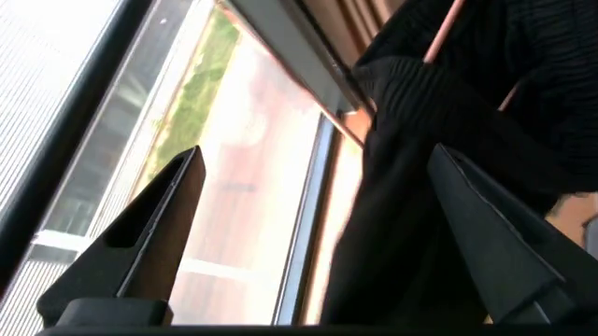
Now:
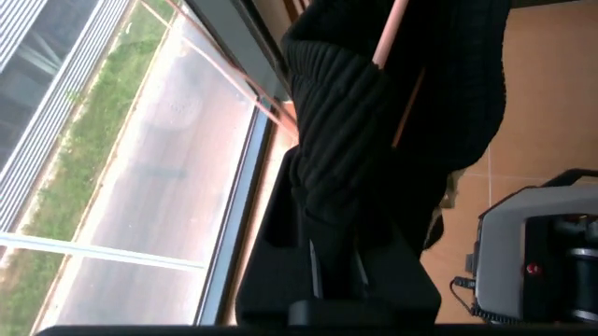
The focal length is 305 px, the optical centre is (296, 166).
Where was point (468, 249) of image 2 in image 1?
hidden
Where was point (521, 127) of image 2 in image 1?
out of view
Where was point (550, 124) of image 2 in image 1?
out of view
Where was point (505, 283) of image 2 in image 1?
out of view
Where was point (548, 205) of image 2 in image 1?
out of view
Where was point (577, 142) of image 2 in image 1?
out of view
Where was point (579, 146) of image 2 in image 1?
out of view
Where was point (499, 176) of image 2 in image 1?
out of view
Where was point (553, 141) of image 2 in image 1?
out of view
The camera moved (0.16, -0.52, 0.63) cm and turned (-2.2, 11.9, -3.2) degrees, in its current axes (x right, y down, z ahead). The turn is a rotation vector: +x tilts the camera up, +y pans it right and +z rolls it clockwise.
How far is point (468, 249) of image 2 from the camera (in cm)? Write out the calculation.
Match in image 1: hidden, so can't triangulate
Estimated depth ~ 105.7 cm
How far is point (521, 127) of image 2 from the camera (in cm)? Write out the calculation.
Match in image 1: out of view, so can't triangulate
Estimated depth ~ 116.4 cm
